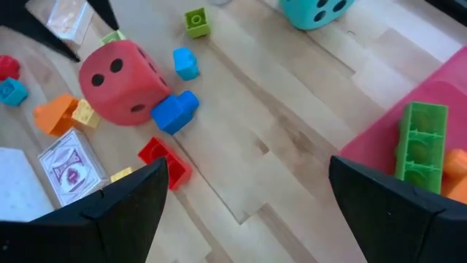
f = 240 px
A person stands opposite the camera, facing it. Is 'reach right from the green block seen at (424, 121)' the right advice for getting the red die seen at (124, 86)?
yes

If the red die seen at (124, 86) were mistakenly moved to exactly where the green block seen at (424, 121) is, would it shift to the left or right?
right

